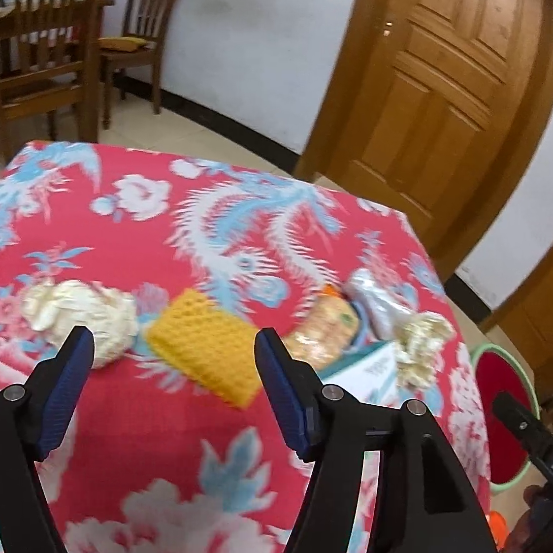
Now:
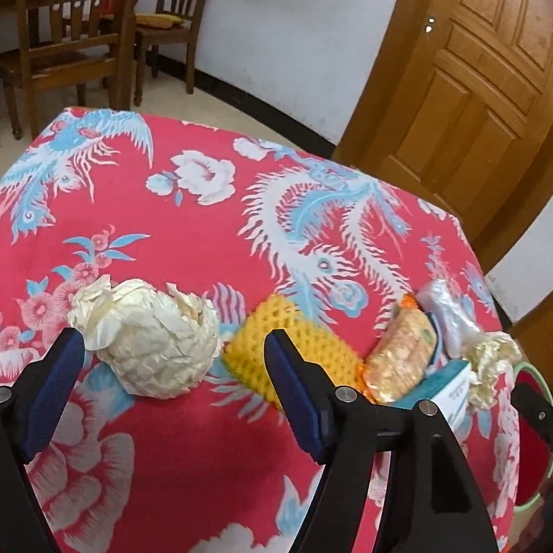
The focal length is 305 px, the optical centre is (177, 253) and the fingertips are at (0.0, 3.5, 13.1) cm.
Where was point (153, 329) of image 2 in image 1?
[78, 312]
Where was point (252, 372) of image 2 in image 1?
[169, 351]
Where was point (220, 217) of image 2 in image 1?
[152, 229]
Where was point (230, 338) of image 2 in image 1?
[152, 325]
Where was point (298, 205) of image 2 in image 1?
[226, 214]
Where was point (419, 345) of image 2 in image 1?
[337, 329]
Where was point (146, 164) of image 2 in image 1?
[93, 189]
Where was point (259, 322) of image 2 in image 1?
[173, 311]
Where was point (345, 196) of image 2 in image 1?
[275, 203]
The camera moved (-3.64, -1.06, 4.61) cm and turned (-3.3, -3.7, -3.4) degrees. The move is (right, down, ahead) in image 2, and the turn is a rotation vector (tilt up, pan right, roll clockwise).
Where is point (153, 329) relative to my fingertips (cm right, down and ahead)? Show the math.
In image 1: (78, 312)
Lens distortion: too large to triangulate
Estimated depth ≈ 11.2 cm
Right of the camera = (x − centre x) × depth / focal length = (153 − 177) × 11.2 / 305 = -0.9 cm
Down from the camera = (y − centre y) × depth / focal length = (329 − 253) × 11.2 / 305 = 2.8 cm
From the fingertips = (right, down, depth) − fingertips = (-0.9, 2.8, 11.2) − (0.0, 3.5, 13.1) = (-0.9, -0.7, -1.9) cm
Between the fingers? maybe
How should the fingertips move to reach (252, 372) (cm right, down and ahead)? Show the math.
In image 1: (169, 351)
Lens distortion: too large to triangulate
Estimated depth ≈ 14.8 cm
Right of the camera ≈ 3.9 cm
Down from the camera ≈ 6.3 cm
From the fingertips = (right, down, depth) − fingertips = (3.9, 6.3, 14.8) − (0.0, 3.5, 13.1) = (3.9, 2.8, 1.7) cm
Between the fingers? no
